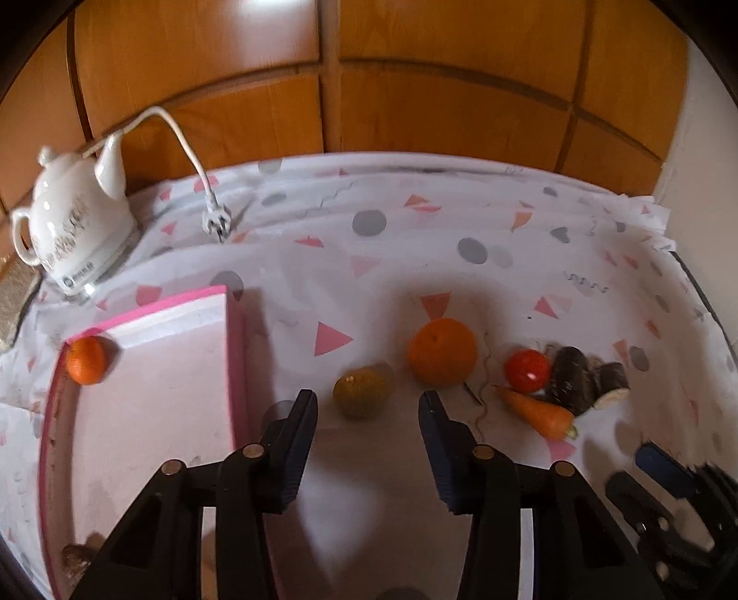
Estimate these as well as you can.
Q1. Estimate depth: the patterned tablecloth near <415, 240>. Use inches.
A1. 9.8in

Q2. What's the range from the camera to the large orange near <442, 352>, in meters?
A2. 0.148m

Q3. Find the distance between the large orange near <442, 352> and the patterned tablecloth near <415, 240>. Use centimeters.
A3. 13.4cm

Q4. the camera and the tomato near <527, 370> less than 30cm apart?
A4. Yes

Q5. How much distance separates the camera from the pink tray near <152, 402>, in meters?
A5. 0.144m

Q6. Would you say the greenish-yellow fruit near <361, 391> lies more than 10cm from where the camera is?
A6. Yes

